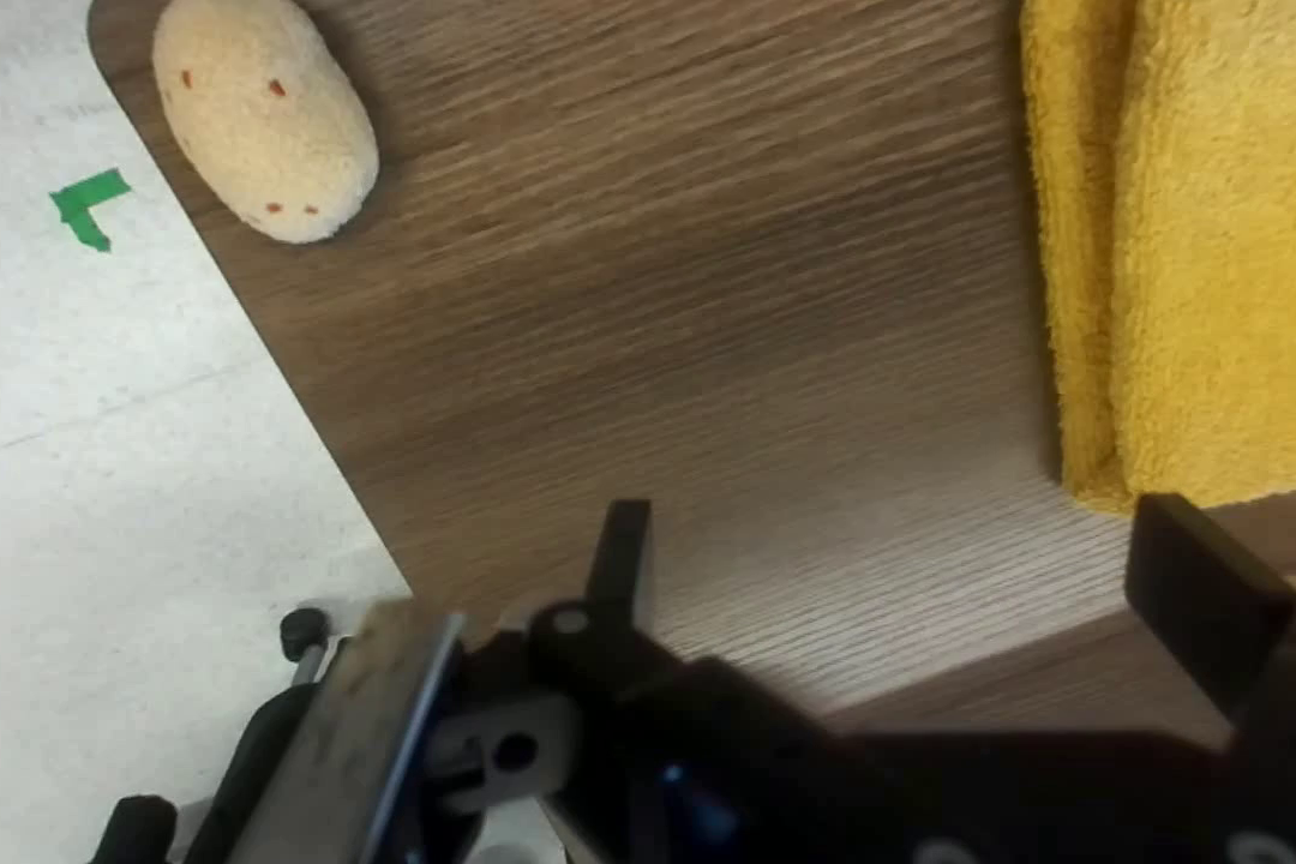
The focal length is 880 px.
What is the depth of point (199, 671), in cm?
103.9
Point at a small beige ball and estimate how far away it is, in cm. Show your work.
Pixel: (270, 120)
Edge pixels: (187, 158), (337, 64)
Size in pixels = sqrt((337 - 187)^2 + (158 - 64)^2) = 177 px
Actual size ≈ 3.9 cm
Depth = focal length * actual size / size in pixels = 880 * 3.9 / 177 = 19.4 cm
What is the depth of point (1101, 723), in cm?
33.4
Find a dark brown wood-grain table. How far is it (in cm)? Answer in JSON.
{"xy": [702, 395], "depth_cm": 26.1}
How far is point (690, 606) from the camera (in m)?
0.292
